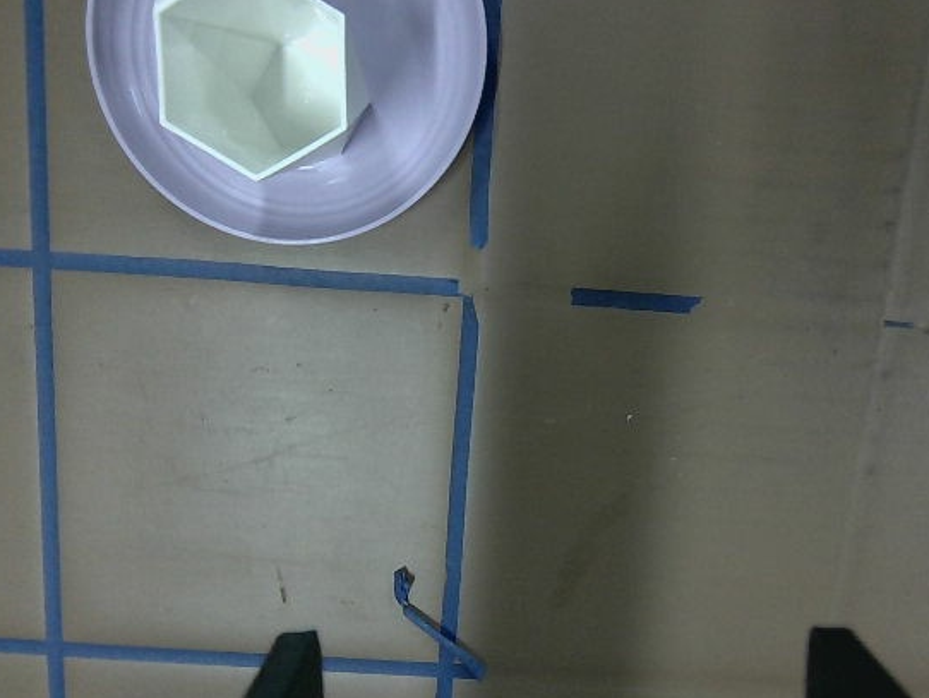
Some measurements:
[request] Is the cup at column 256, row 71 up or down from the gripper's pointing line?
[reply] It's up.
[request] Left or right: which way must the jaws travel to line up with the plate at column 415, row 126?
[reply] Looks like left.
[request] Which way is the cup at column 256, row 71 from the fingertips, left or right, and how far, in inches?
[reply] About 5.7 in left, I think.
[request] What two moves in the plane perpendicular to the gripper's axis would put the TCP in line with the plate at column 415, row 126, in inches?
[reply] You'd move 2.4 in left and 5.9 in up.
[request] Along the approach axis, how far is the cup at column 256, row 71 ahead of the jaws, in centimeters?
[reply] The cup at column 256, row 71 is 27.4 cm ahead.
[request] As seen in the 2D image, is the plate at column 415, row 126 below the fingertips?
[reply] No.
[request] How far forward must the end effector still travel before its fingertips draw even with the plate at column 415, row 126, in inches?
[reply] Roughly 10.9 in ahead of the tips.
